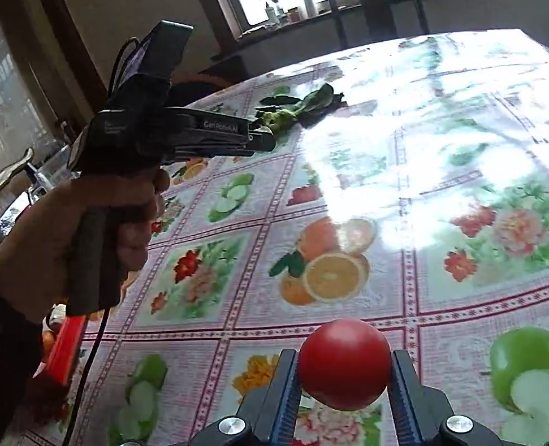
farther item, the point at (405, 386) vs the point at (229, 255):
the point at (229, 255)
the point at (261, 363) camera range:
7.9 in
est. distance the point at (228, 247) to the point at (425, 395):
10.0 in
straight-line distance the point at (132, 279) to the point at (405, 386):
13.1 in
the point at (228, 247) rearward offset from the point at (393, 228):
2.9 in
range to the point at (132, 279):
13.9 in
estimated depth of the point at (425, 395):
3.0 in
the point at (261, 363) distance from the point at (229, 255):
4.8 in
